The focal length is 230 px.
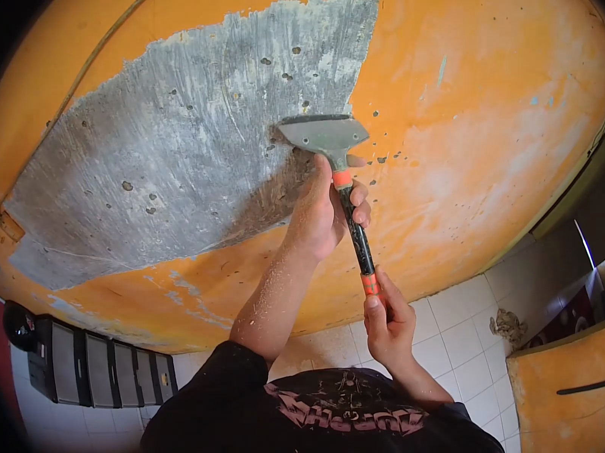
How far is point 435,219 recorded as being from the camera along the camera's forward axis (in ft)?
1.78

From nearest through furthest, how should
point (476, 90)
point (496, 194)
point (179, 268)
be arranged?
point (476, 90), point (179, 268), point (496, 194)

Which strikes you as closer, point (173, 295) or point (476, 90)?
point (476, 90)

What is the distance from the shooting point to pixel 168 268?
0.45 meters

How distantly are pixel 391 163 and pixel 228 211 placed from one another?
0.878ft

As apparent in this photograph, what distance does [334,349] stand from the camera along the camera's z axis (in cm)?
139.0

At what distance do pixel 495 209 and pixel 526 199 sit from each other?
22.9 centimetres

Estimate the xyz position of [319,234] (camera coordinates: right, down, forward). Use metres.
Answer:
(0.020, 0.009, 0.270)

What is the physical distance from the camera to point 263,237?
438 mm

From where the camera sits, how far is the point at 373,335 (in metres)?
0.28

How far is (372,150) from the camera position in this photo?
0.31 meters

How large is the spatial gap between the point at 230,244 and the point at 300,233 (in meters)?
0.21

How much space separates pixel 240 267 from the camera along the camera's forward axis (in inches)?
20.49

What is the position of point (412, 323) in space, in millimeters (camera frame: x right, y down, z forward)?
(148, 131, 270)

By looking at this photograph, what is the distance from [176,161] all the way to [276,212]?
0.599 ft

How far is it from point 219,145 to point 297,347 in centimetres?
143.8

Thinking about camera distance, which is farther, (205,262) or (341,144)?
(205,262)

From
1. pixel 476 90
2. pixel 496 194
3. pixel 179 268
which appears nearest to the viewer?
pixel 476 90

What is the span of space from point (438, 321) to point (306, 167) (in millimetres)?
1614

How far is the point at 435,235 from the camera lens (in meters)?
0.63

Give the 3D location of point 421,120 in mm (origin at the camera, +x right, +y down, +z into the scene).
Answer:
(165, -154, 274)

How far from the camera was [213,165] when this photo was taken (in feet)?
0.91

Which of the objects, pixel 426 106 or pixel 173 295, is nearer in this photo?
pixel 426 106
